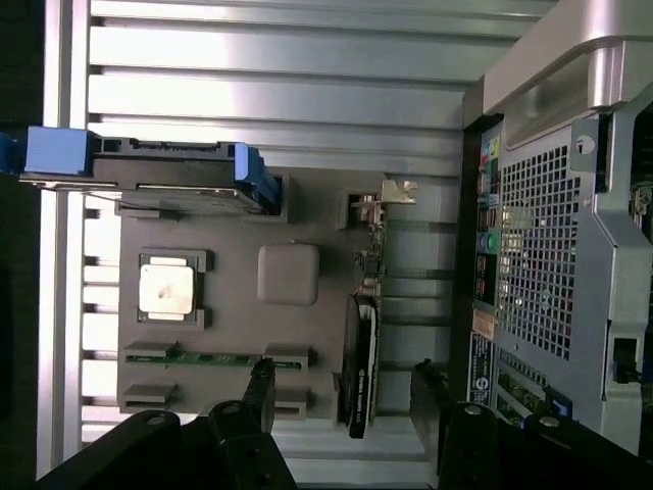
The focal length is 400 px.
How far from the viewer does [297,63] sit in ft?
1.093

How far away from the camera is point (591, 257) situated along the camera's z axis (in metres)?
0.184

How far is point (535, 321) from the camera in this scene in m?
0.231

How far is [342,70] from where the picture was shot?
1.095 feet

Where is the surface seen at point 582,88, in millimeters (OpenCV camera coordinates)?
(123, -78, 191)

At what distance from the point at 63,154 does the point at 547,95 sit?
254 millimetres

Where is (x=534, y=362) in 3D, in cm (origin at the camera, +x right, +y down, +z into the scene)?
(11.9, 6.5, 22.8)

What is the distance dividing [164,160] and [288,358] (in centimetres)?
18.8

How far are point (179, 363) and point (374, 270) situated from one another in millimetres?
170

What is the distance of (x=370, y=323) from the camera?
25.8cm

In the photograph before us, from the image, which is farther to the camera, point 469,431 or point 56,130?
point 56,130

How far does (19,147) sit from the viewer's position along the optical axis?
0.182m

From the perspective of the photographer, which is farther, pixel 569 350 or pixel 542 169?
pixel 542 169

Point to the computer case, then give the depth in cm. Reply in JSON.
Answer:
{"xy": [552, 254], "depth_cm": 21.8}

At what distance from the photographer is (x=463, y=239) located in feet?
1.052

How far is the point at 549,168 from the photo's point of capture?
0.732ft

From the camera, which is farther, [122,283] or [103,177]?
[122,283]

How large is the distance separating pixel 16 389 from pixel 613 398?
150.7cm
